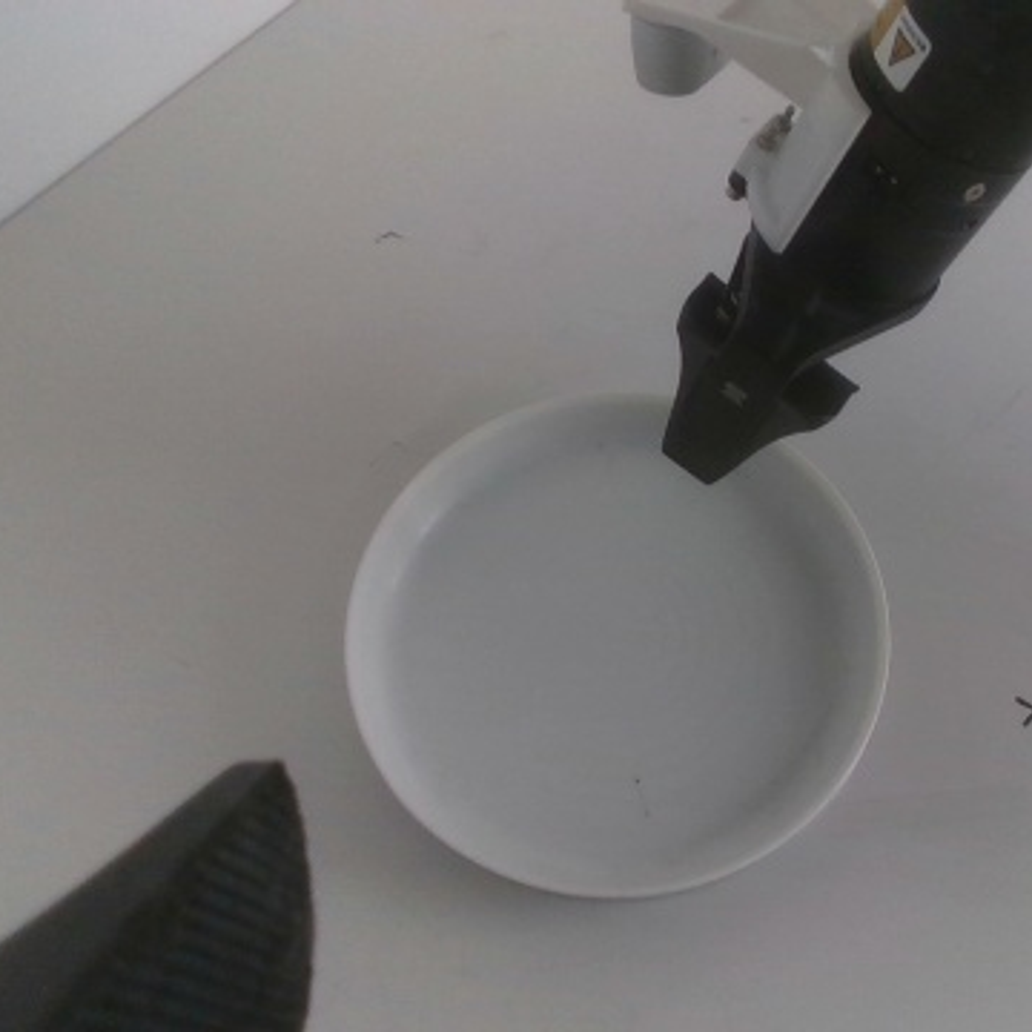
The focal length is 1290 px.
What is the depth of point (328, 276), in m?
0.583
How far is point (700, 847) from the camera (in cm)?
43.4
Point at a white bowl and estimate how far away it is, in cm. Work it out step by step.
Position in the image: (620, 643)
Opposite edges: (364, 557), (864, 743)
Size in pixels = sqrt((864 - 364)^2 + (743 - 557)^2) = 533 px
True size ≈ 19.4 cm
Depth = focal length * true size / size in pixels = 1290 * 19.4 / 533 = 47.0 cm
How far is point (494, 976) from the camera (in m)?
0.423
